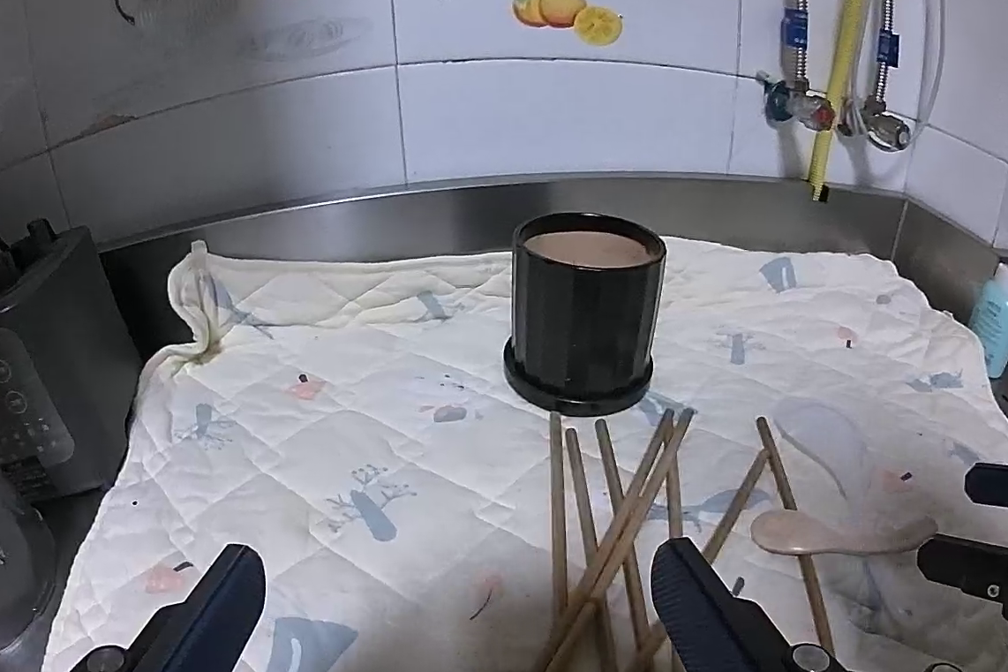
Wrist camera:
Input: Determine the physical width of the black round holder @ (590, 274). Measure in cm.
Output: Just about 9.7 centimetres.
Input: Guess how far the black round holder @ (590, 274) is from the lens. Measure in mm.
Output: 311 millimetres or so.
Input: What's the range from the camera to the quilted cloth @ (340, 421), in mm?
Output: About 375 millimetres from the camera.
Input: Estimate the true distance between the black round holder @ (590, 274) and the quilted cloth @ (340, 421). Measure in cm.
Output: approx 19.5 centimetres
